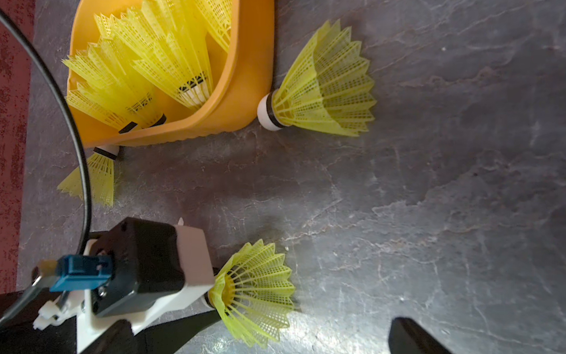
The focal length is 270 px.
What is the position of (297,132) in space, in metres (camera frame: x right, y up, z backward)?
(0.010, 0.033, -0.213)

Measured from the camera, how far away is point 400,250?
172 mm

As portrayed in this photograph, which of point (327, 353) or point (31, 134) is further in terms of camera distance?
point (31, 134)

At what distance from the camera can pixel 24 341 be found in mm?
130

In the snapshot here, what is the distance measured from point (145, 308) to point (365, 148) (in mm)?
157

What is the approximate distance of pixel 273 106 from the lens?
0.627 ft

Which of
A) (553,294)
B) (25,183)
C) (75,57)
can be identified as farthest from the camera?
(25,183)

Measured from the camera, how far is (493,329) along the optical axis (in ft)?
0.488

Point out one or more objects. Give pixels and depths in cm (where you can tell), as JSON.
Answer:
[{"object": "cable", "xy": [60, 98]}, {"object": "storage box", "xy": [251, 73], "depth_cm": 18.5}]

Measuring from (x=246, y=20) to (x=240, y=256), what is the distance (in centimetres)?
15.3

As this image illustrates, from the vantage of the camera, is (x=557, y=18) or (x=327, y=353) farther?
(x=327, y=353)

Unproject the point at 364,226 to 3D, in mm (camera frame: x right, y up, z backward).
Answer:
(53, -31, -183)

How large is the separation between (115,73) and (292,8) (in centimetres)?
15.4

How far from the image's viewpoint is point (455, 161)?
0.162 meters

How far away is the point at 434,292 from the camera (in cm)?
16.2

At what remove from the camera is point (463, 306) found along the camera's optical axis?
0.510ft

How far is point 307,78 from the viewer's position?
149mm

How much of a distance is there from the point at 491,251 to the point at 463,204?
0.084ft
